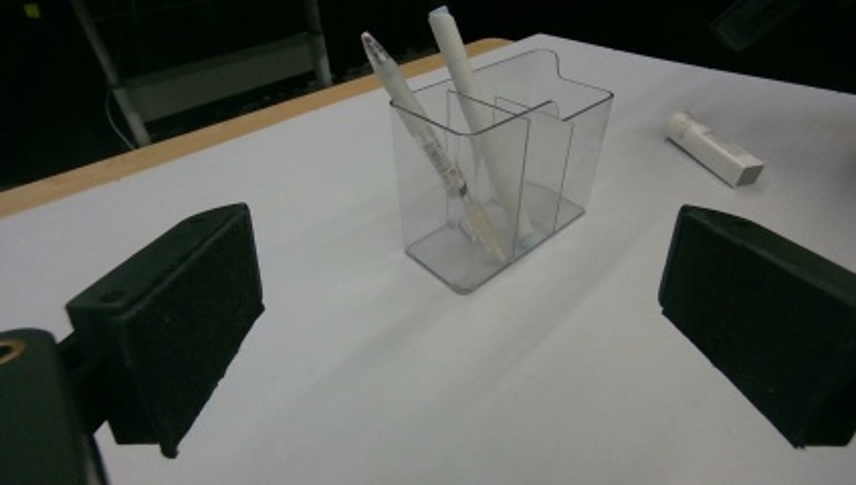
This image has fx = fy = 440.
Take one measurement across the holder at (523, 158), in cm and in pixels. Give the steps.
True size ≈ 13.2 cm
Edges: (400, 205), (603, 135)
Apparent size = √((603 - 400)² + (205 - 135)²) = 215 px
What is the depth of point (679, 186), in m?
0.335
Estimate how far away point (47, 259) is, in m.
0.297
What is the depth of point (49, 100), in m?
1.384
